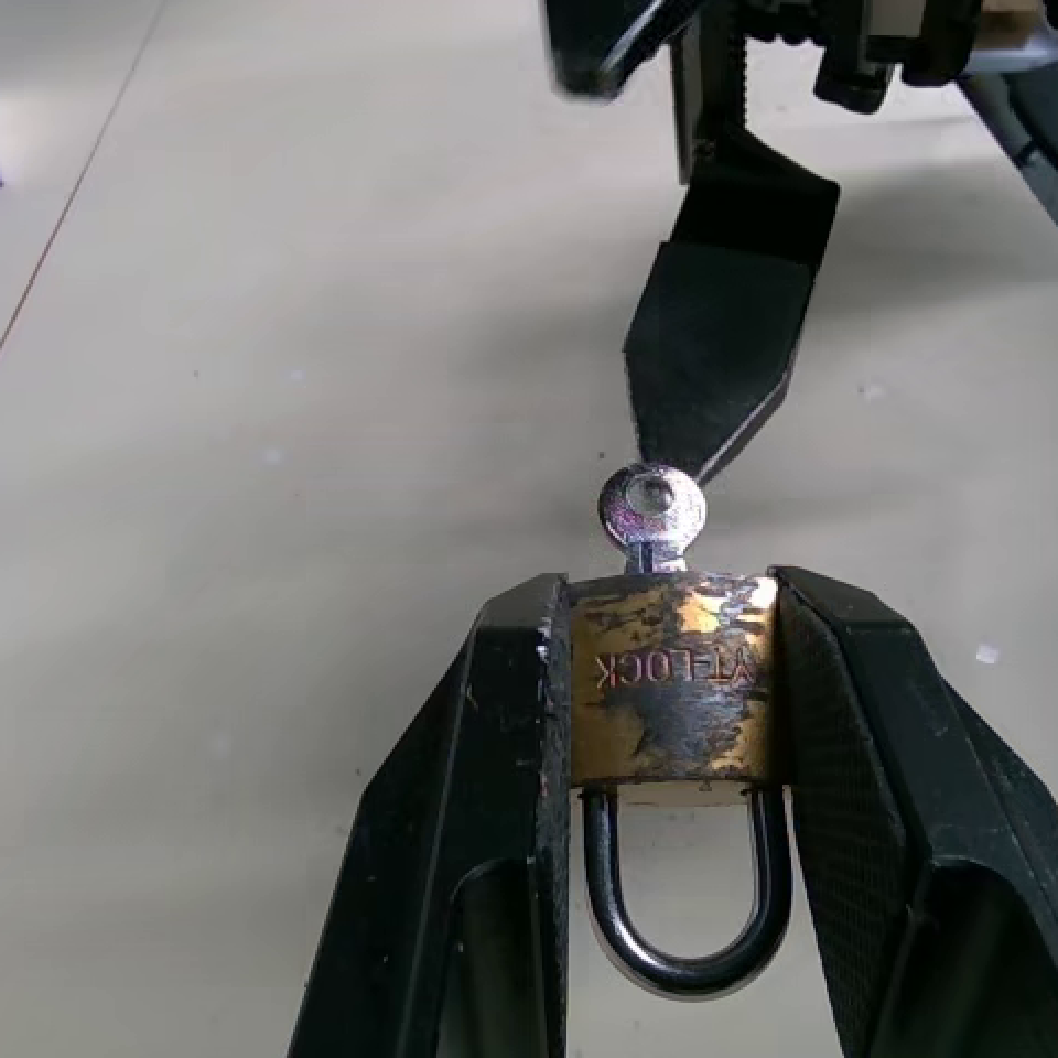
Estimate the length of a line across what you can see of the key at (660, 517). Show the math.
True size ≈ 1.3 cm
Edges: (600, 517), (706, 517)
Size in the image = 706 - 600 = 106 px
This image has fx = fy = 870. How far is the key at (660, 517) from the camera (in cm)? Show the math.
Depth = focal length · true size / size in the image = 870 · 1.3 / 106 = 10.7 cm
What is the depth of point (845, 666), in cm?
7.3
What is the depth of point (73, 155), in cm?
36.9
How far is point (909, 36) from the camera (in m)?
0.130
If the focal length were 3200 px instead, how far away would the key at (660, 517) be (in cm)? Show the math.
Depth = focal length · true size / size in the image = 3200 · 1.3 / 106 = 39.2 cm
